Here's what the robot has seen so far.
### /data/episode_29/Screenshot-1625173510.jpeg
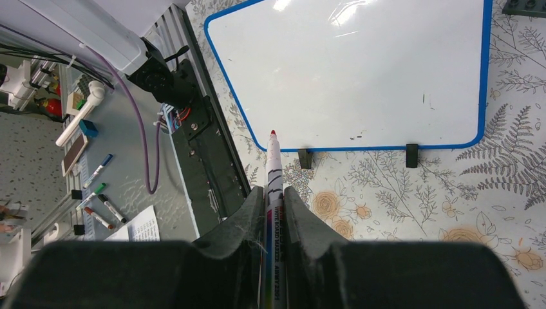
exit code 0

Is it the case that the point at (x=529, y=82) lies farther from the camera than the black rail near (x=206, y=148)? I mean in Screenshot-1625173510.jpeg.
no
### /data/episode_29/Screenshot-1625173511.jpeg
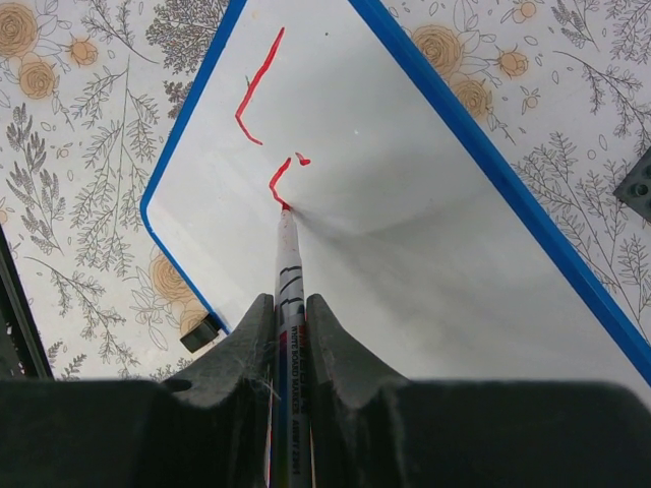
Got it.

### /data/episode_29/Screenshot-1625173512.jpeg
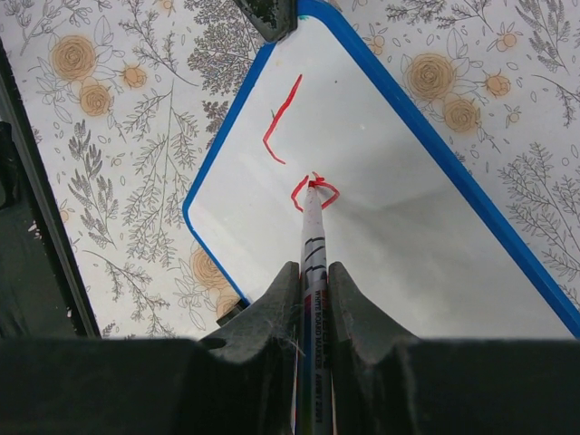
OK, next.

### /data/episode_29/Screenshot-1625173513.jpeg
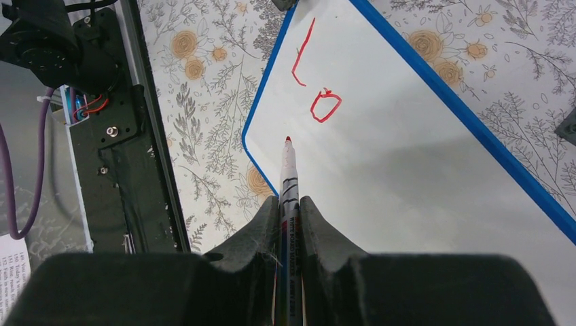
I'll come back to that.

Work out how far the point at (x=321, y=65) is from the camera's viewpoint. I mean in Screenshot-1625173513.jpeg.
about 0.198 meters
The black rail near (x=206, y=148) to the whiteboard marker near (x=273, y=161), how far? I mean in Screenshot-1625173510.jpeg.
about 0.421 meters
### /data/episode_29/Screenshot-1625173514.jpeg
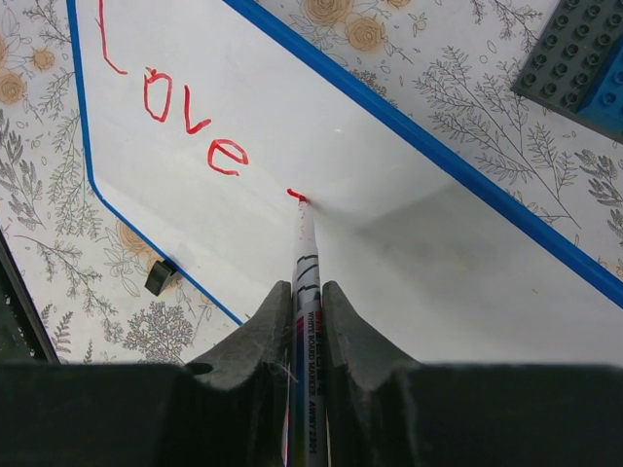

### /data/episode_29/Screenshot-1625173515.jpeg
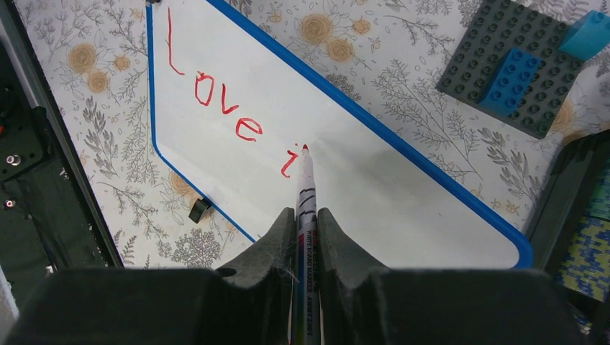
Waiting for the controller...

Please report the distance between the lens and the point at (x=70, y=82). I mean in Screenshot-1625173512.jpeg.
about 0.348 meters
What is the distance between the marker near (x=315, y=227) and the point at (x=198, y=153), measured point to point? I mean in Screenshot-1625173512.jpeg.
about 0.202 meters
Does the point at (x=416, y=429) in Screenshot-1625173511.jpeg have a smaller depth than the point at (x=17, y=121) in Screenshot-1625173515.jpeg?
yes
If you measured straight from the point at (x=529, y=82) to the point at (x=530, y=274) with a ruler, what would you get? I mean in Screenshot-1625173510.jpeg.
about 0.209 meters
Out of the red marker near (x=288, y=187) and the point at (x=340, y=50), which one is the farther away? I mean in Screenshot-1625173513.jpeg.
the point at (x=340, y=50)
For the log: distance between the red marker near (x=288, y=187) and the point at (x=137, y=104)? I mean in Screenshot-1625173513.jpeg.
about 0.340 meters
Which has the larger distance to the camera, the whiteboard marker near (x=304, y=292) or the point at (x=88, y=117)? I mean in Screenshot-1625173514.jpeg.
the point at (x=88, y=117)
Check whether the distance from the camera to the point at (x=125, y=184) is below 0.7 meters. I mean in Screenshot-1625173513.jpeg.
yes
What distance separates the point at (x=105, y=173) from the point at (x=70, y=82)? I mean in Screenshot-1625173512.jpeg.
about 0.084 meters
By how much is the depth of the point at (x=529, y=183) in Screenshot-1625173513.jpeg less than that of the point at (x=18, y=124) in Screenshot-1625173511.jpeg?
0.166 meters
